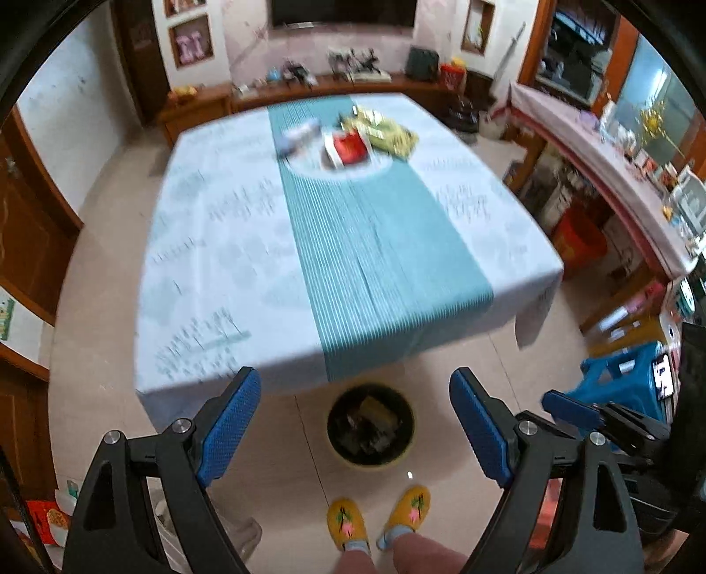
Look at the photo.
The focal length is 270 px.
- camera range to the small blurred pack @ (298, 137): 0.43 m
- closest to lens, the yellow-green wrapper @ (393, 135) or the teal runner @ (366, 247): The teal runner
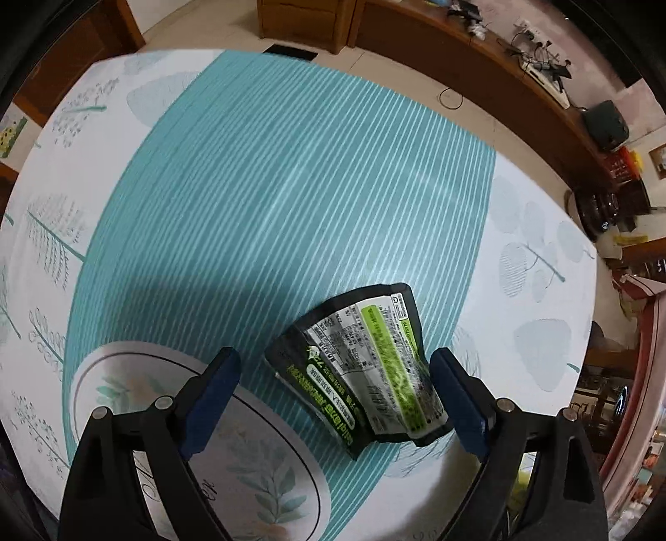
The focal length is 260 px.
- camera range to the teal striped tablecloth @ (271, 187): 0.13 m
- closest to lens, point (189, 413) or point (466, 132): Point (189, 413)
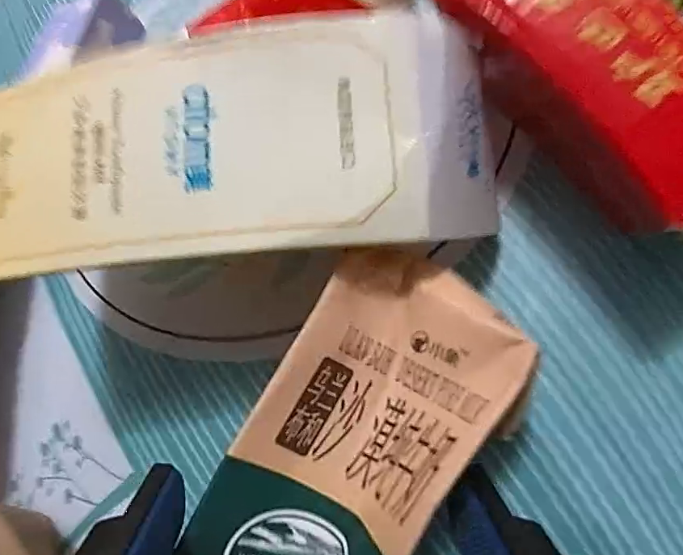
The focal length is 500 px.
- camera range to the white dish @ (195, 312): 0.15 m
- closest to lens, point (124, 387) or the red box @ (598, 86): The red box @ (598, 86)
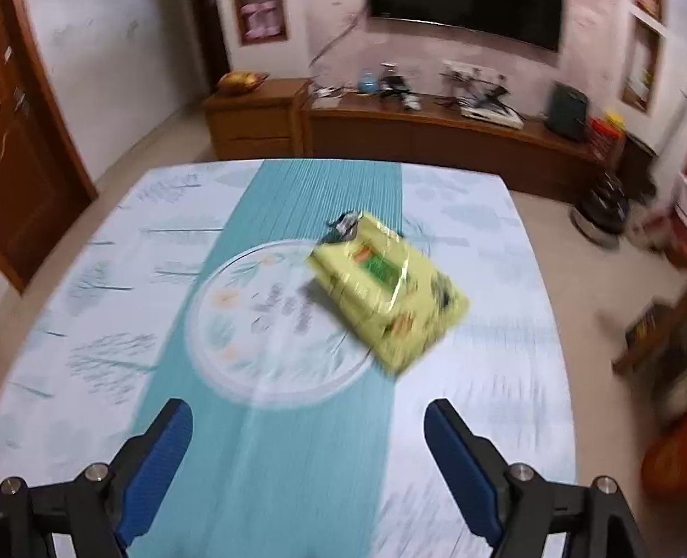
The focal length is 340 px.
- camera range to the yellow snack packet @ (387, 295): 0.30 m
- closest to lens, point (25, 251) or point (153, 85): Point (25, 251)
